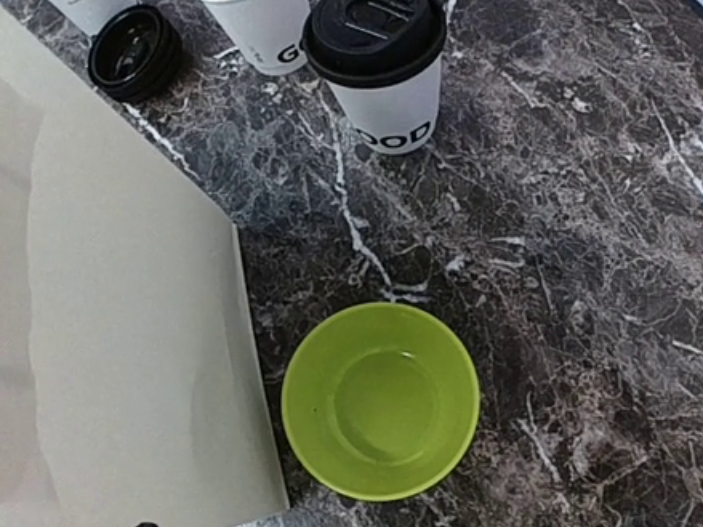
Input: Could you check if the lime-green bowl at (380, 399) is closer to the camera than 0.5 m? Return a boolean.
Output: True
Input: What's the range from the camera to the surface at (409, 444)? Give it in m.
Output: 0.326 m
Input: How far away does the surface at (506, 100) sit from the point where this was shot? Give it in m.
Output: 0.403 m
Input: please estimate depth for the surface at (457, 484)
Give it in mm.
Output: 322 mm
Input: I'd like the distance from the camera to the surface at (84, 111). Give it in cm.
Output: 22.8 cm
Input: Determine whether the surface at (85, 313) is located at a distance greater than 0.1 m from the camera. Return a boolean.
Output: True
